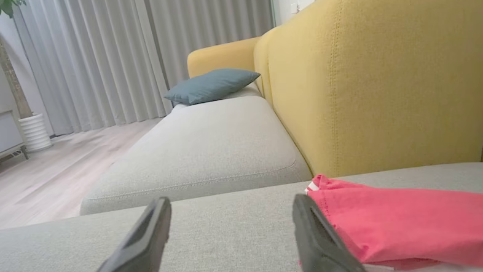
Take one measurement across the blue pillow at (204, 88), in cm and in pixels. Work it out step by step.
Actual size ≈ 52.8 cm
Edge pixels: (171, 100), (253, 71)
Size in the image = √((253 − 171)² + (100 − 71)²) = 87 px
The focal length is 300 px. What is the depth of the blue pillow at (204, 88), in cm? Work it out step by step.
Depth = focal length × actual size ÷ size in the image = 300 × 52.8 ÷ 87 = 182.1 cm
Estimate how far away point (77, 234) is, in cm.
44.3
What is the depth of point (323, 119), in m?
0.595
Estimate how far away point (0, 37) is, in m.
3.019
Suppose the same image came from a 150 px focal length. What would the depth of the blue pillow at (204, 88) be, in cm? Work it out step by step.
Depth = focal length × actual size ÷ size in the image = 150 × 52.8 ÷ 87 = 91.0 cm
